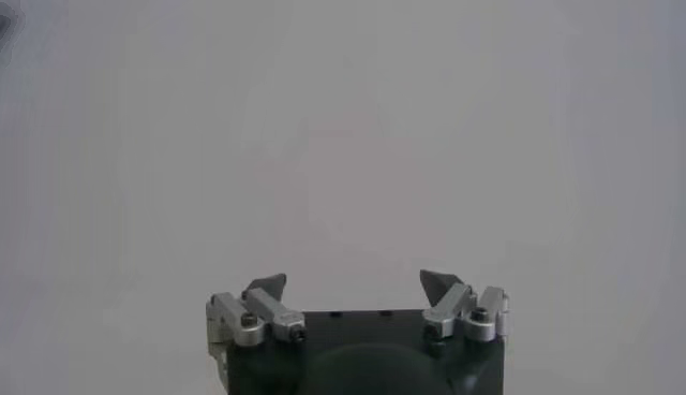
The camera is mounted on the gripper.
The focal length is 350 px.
- Say the depth of the spot at pixel column 44, row 194. (Unit: cm)
- 59 cm or so.
- Say the depth of the spot at pixel column 257, row 337. (Unit: cm)
- 14 cm or so.
- Say the depth of the spot at pixel column 143, row 46. (Unit: cm)
- 61 cm or so.
- Say the depth of the spot at pixel column 601, row 31. (Unit: cm)
- 40 cm or so.
- Say the depth of the spot at pixel column 535, row 185. (Unit: cm)
- 38 cm or so.
- Say the depth of the spot at pixel column 185, row 262. (Unit: cm)
- 47 cm or so.
- What depth would a depth sensor at the camera report for the spot at pixel column 103, row 287, in cm?
- Its depth is about 50 cm.
- Find the real distance, not the image one, between the spot at pixel column 143, row 46 and the spot at pixel column 103, row 287. (Unit: cm)
- My estimate is 40 cm.
